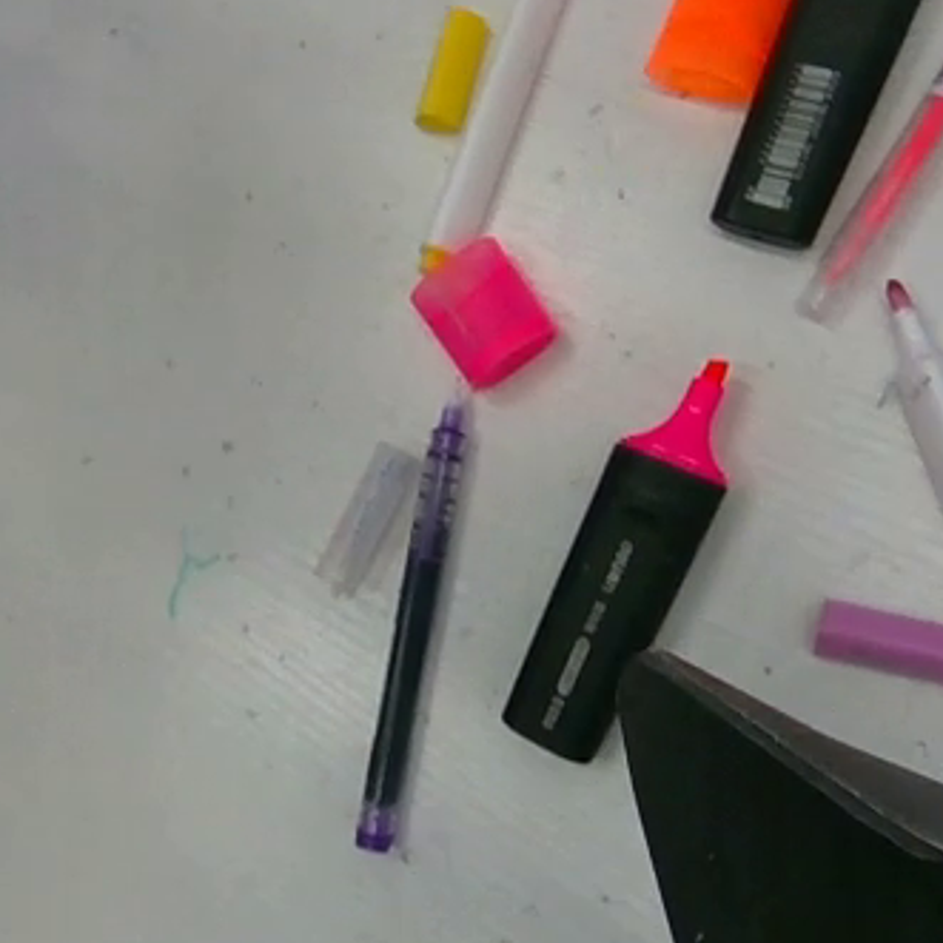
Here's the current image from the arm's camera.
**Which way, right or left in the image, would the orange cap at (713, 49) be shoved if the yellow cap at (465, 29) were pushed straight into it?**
right

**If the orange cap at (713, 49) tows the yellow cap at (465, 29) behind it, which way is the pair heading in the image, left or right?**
right

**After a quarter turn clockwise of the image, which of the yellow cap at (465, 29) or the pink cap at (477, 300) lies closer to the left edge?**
the pink cap

